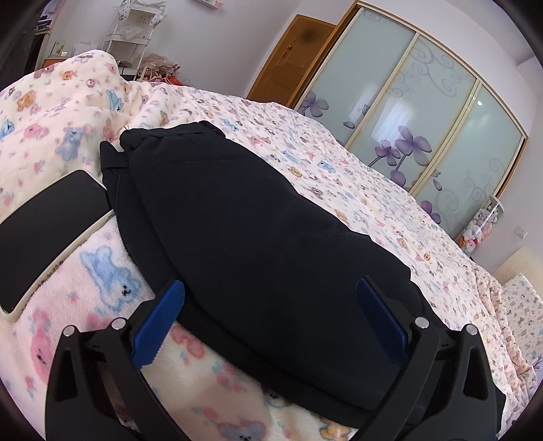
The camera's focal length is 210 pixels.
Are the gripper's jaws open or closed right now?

Open

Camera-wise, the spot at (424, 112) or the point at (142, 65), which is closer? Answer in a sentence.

The point at (142, 65) is in front.

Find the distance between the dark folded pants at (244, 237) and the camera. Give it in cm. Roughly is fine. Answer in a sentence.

Its depth is about 16 cm.

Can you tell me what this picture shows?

A dark folded garment that looks like pants lies on a floral-patterned bed in front of an open gripper, with frosted panels decorated with purple flowers in the background.

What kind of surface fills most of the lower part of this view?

A bed with a floral sheet

